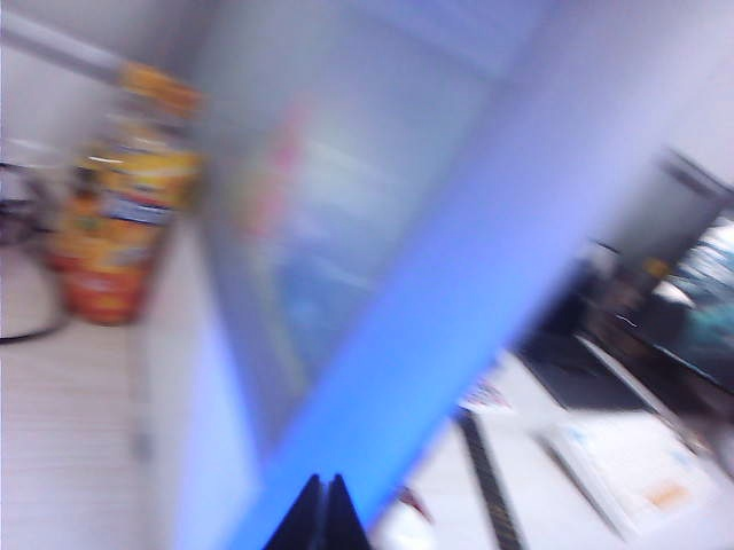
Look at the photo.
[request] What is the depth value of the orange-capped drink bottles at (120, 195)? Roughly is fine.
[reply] about 439 mm
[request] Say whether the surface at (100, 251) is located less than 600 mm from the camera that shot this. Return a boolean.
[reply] true
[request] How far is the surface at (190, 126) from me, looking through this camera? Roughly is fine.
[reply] about 530 mm
